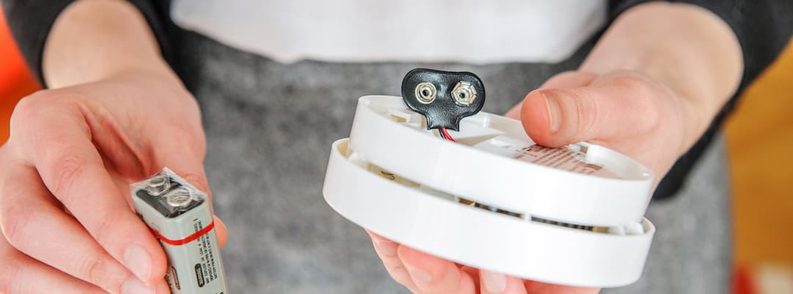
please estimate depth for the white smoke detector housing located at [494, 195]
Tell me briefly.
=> It's about 330 millimeters away.
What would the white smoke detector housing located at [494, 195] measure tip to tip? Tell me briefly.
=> Around 103 millimeters long.
